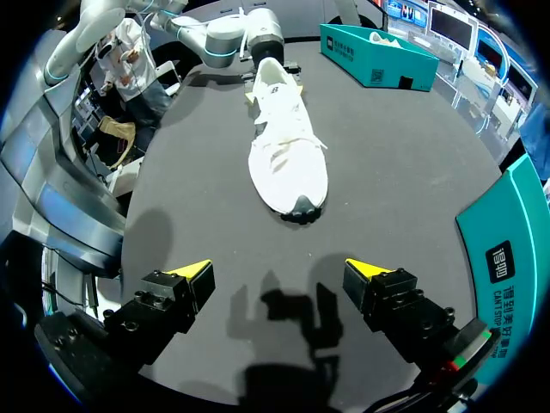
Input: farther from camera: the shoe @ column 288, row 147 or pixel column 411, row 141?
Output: pixel column 411, row 141
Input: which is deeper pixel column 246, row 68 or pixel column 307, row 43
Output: pixel column 307, row 43
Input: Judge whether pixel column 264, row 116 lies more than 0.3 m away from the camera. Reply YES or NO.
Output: NO
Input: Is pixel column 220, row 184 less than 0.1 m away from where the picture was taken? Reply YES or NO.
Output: NO
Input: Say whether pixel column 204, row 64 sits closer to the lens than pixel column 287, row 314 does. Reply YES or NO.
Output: NO
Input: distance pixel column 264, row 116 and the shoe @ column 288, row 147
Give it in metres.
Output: 0.069 m
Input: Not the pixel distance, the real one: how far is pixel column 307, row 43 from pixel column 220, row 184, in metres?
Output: 0.912 m
